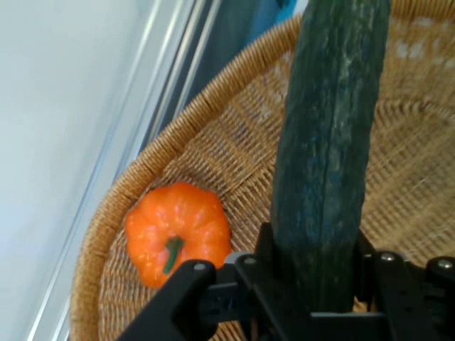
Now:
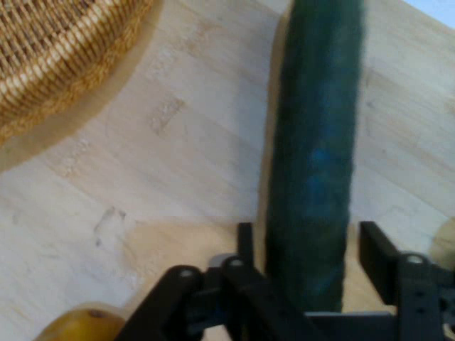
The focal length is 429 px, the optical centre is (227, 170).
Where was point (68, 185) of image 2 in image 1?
out of view
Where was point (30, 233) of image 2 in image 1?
out of view
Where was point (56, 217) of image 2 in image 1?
out of view
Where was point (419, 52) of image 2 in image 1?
out of view
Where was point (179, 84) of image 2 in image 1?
out of view
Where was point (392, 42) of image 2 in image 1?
out of view
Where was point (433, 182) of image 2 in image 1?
out of view
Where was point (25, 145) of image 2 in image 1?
out of view
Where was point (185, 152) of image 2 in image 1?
out of view
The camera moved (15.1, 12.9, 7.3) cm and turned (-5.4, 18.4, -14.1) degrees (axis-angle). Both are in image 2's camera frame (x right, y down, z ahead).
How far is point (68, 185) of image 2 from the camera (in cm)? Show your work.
In image 1: out of view, so can't triangulate
Depth ≈ 23.6 cm
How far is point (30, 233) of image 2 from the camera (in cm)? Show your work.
In image 1: out of view, so can't triangulate
Depth ≈ 23.2 cm
